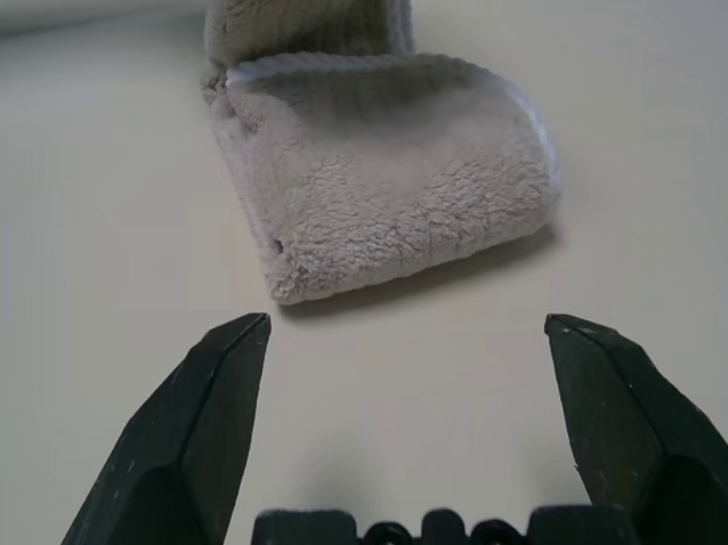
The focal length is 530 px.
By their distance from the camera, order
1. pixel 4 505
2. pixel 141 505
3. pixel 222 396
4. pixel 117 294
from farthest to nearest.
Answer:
pixel 117 294 > pixel 4 505 > pixel 222 396 > pixel 141 505

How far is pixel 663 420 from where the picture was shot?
0.264 ft

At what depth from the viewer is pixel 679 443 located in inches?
3.00

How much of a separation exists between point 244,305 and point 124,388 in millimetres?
53

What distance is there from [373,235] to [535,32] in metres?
0.27

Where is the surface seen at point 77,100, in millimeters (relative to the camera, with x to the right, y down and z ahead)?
(-150, -90, 270)

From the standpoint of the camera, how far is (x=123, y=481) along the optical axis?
0.231 ft

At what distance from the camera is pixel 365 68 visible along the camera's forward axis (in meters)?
0.23

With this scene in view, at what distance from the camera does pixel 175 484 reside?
0.07m

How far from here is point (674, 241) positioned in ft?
0.84

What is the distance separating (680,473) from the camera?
0.07 metres

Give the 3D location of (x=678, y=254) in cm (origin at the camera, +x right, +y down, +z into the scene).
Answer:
(14.9, -0.8, 25.1)

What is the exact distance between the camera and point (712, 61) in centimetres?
37.6

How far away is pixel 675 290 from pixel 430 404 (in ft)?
0.43

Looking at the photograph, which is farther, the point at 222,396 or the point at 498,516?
the point at 498,516

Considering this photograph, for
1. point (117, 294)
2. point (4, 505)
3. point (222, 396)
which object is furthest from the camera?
point (117, 294)

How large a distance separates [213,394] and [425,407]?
0.365 ft

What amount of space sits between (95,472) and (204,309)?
0.07m

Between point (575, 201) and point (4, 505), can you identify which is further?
point (575, 201)

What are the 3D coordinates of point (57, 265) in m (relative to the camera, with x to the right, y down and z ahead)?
(-0.123, -0.003, 0.205)

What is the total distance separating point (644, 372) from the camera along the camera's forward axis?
0.09 metres

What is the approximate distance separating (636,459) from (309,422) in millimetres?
117
